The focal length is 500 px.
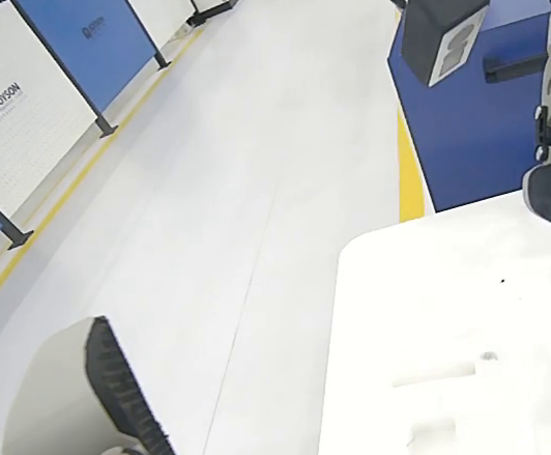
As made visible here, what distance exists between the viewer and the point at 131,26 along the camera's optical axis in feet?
17.480

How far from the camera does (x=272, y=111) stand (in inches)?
132.73

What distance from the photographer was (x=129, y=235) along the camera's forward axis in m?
2.883

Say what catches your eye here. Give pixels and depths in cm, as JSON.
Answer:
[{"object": "blue cabinet", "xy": [461, 90], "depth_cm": 75.7}]

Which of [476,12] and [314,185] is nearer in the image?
[476,12]

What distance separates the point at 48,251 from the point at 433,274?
2.992 meters

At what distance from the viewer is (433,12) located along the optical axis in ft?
0.884

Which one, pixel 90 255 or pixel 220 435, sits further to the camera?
pixel 90 255

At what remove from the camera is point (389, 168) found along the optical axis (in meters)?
2.220

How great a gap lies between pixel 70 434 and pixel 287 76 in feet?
12.561

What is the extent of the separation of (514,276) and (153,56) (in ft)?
17.802

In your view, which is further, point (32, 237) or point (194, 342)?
point (32, 237)

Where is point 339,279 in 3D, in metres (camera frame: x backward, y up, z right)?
(-0.764, -0.077, 0.095)

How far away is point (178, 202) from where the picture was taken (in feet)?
9.596

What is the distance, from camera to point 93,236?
308.5cm

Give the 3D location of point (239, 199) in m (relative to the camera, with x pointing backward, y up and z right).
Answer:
(-2.630, 0.130, -0.169)

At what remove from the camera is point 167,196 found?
305.6 centimetres

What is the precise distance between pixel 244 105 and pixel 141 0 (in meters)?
2.550
